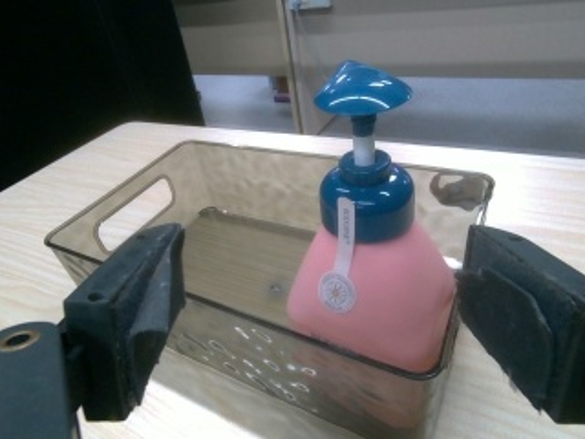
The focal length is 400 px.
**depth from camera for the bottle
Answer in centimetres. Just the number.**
16.0

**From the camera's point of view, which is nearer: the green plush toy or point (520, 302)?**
Not in frame.

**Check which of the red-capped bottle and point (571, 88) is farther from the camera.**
Not in this picture.

